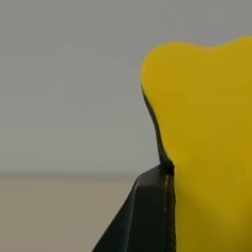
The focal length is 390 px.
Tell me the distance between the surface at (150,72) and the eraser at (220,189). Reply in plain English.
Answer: About 3.3 centimeters, straight-line.
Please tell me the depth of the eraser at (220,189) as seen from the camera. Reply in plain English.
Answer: I'd say 8.9 centimeters.
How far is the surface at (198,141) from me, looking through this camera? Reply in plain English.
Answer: 9.2 centimeters, roughly.
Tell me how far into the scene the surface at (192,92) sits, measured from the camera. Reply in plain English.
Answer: That's 9.4 centimeters.
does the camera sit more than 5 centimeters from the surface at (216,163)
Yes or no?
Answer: yes
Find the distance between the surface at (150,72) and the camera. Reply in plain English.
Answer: The depth is 9.7 centimeters.
